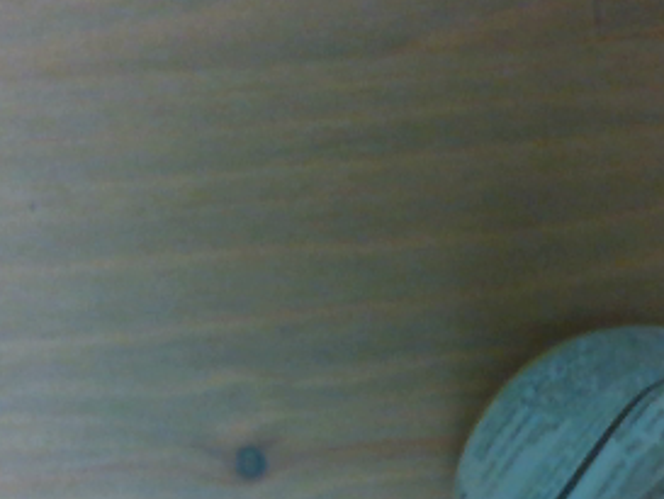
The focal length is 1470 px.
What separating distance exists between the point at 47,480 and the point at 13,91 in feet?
0.193

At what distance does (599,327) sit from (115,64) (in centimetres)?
8.3

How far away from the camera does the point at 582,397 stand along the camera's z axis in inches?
7.87

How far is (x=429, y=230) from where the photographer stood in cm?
22.3

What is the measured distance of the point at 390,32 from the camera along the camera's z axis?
0.715 ft

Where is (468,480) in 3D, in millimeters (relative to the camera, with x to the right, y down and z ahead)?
(20, 34, 214)

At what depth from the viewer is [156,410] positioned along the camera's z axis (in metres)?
0.225

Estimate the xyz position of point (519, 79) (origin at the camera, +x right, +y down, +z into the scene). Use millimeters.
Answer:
(28, -25, 220)

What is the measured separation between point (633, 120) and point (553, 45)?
1.7cm

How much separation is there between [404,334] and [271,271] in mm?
23

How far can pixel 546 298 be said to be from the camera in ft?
0.739

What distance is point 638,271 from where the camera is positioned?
0.225 metres

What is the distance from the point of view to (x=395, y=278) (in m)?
0.224

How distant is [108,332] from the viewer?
0.730 feet

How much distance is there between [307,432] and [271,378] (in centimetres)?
1.0

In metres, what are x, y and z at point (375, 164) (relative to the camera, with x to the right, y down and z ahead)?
(0.007, -0.013, 0.221)

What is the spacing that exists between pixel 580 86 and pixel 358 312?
0.155 ft

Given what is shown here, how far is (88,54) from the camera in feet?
0.710
